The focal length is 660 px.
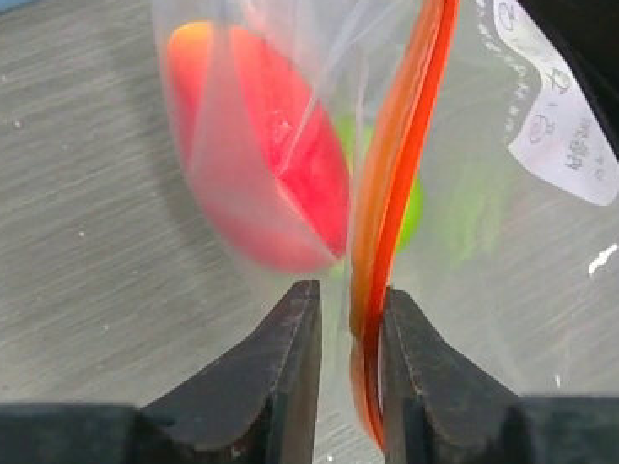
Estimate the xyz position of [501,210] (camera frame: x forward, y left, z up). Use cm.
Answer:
(43.3, -12.8, 1.5)

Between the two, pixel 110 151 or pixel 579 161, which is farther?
pixel 579 161

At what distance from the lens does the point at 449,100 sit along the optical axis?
0.435m

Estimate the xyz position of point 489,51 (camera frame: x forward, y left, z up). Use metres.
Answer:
(0.442, -0.123, 0.123)

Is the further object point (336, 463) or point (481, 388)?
point (336, 463)

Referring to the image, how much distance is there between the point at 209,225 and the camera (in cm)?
38.8

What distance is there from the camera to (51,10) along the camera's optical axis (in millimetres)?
387

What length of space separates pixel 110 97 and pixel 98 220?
0.236 feet

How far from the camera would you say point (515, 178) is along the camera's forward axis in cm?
43.8

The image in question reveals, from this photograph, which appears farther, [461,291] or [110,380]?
[461,291]

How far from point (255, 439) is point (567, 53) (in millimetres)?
129

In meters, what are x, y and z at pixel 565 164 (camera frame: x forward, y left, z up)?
(0.447, -0.178, 0.047)

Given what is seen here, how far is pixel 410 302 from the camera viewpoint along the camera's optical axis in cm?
12.9

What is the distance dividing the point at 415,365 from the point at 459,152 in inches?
13.95

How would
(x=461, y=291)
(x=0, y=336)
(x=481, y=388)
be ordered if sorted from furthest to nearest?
1. (x=461, y=291)
2. (x=0, y=336)
3. (x=481, y=388)

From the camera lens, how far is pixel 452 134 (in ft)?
1.419

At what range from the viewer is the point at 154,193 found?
15.15 inches

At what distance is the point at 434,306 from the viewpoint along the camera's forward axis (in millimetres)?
412

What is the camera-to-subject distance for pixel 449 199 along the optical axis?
425mm

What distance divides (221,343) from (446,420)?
1.040 ft

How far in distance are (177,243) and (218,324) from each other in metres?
0.052

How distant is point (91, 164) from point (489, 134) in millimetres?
252

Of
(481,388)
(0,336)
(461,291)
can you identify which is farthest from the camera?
(461,291)
